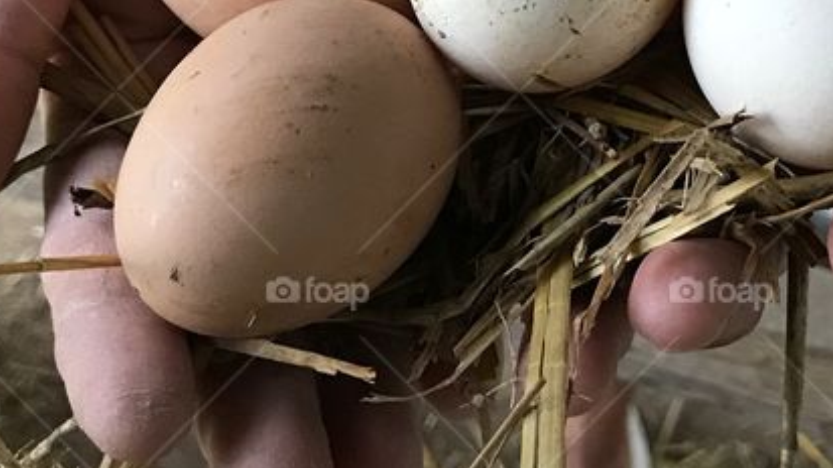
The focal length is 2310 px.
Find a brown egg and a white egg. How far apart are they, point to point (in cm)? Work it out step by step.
Brown egg: at (285, 166), depth ≈ 33.4 cm
White egg: at (831, 15), depth ≈ 34.1 cm
Difference across the image ≈ 8.2 cm
Depth difference = 34.1 - 33.4 = 0.7 cm
Straight-line distance = √(difference across the image² + depth difference²) = √(8.2² + 0.7²) = 8.2 cm
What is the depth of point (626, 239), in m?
0.344
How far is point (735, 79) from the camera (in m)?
0.347
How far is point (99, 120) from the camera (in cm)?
36.9
